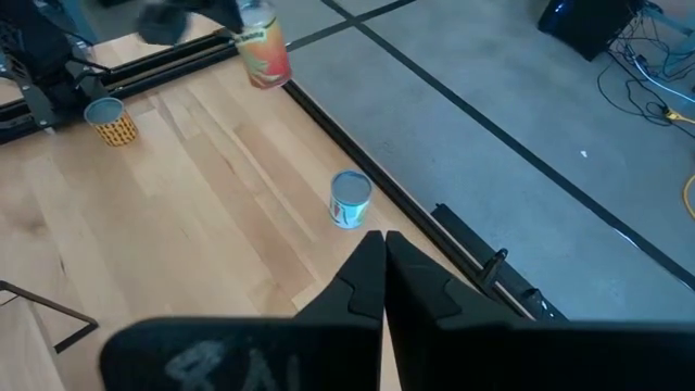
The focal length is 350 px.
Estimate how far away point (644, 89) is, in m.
2.306
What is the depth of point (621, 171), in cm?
191.6
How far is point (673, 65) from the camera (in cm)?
235.8
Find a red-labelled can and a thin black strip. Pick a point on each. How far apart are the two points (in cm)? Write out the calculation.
Red-labelled can: at (258, 42), depth ≈ 46.1 cm
Thin black strip: at (677, 270), depth ≈ 161.7 cm
Offset in the image plane ≈ 174.3 cm
Depth offset = 161.7 - 46.1 = 115.6 cm
Straight-line distance = √(offset in the image plane² + depth offset²) = √(174.3² + 115.6²) = 209.2 cm
